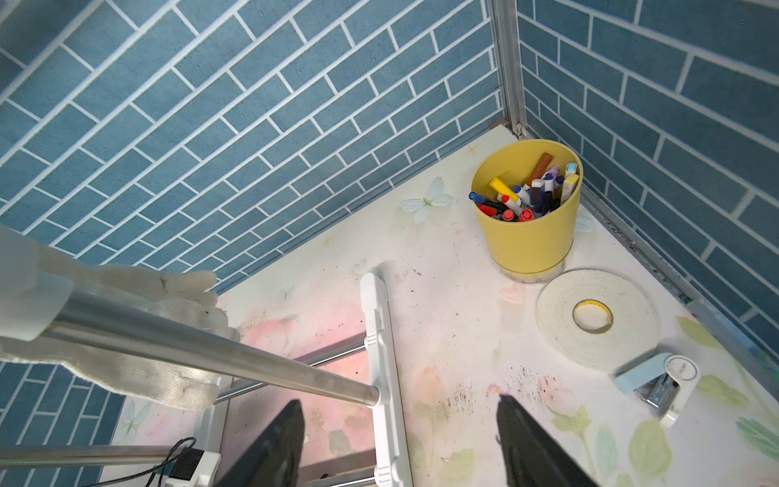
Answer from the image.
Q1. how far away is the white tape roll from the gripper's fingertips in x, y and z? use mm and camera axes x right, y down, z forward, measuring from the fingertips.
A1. [271, 40, 230]

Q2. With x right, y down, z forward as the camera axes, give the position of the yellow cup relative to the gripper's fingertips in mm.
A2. [160, -56, 229]

